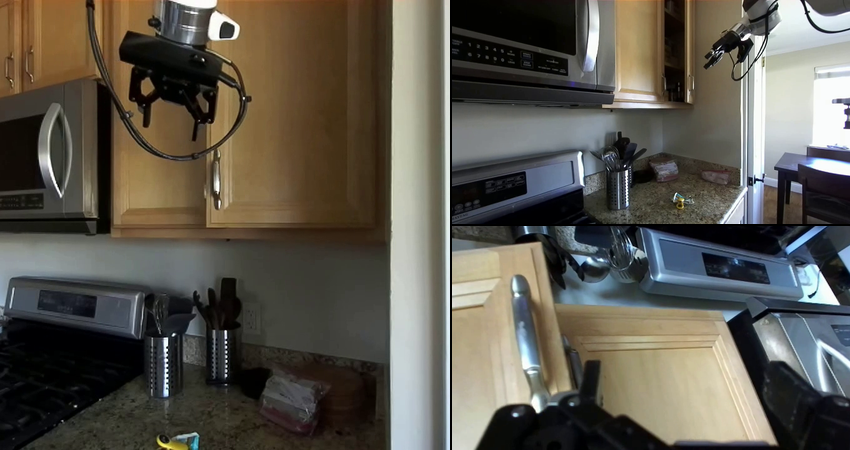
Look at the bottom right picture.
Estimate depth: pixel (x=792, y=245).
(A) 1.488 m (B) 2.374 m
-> A
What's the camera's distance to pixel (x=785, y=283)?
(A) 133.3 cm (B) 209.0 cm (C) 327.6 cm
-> A
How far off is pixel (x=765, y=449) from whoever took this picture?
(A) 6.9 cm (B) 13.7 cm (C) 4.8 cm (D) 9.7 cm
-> D
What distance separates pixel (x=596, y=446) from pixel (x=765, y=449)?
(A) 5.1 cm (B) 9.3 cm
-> A
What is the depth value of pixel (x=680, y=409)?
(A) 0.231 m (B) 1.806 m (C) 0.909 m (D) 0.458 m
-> D
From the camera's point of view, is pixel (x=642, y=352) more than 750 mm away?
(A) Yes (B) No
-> B
